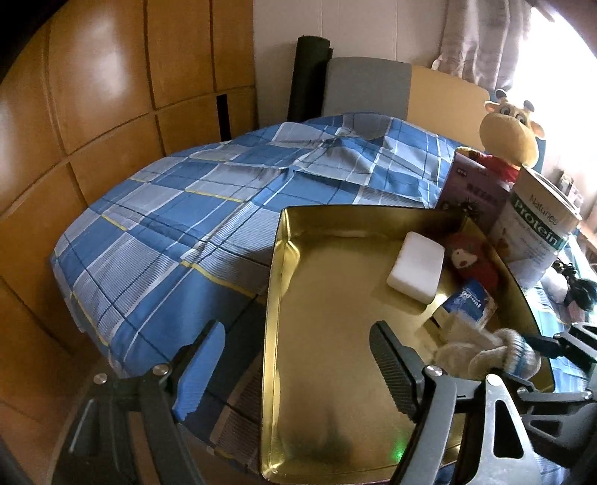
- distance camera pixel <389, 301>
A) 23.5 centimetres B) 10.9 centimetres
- A
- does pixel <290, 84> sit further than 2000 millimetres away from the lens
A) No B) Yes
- A
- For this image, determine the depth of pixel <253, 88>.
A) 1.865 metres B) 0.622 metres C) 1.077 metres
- C
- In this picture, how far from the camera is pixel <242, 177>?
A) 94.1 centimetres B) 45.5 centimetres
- B
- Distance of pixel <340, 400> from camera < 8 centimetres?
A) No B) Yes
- A
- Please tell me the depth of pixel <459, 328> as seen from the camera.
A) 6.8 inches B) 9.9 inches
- A
